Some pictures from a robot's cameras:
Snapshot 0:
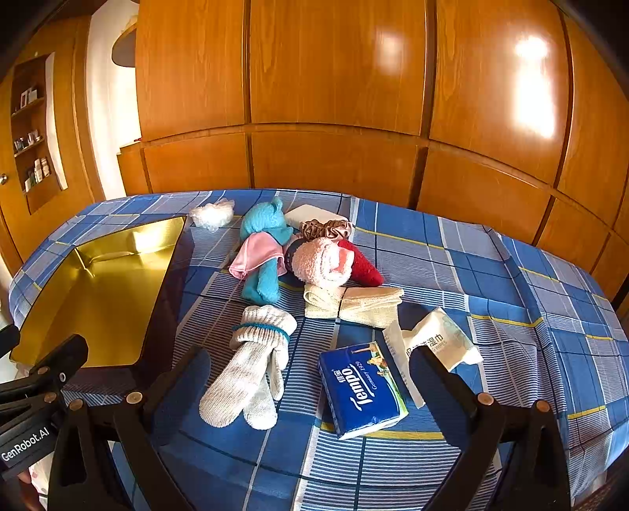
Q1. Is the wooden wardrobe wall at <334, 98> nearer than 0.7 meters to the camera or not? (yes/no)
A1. Yes.

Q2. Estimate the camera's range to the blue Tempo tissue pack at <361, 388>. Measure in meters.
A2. It's about 0.163 meters away.

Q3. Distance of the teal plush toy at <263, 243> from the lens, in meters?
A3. The camera is 0.286 meters from the teal plush toy at <263, 243>.

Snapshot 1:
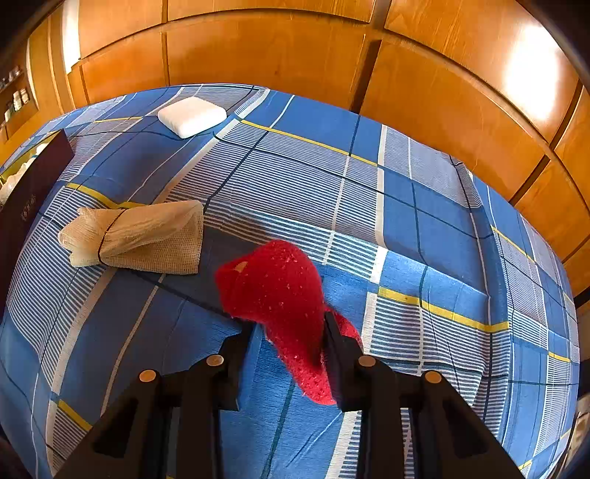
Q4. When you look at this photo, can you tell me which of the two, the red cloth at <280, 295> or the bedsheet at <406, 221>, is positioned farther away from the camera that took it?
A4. The more distant is the bedsheet.

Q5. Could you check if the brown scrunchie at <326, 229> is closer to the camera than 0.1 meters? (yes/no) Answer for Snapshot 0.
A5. No.

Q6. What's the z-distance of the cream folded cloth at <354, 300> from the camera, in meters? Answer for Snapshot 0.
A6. Around 0.237 meters.

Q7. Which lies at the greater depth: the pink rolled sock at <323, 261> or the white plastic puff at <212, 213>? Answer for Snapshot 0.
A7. Looks like the white plastic puff.

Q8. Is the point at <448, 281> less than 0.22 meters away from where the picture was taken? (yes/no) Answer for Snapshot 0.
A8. No.

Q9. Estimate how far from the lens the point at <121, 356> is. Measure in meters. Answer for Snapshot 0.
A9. Approximately 0.199 meters.

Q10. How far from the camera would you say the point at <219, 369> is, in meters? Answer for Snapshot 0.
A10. I'd say 0.202 meters.

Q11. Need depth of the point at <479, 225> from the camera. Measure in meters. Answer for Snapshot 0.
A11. Roughly 0.446 meters from the viewpoint.

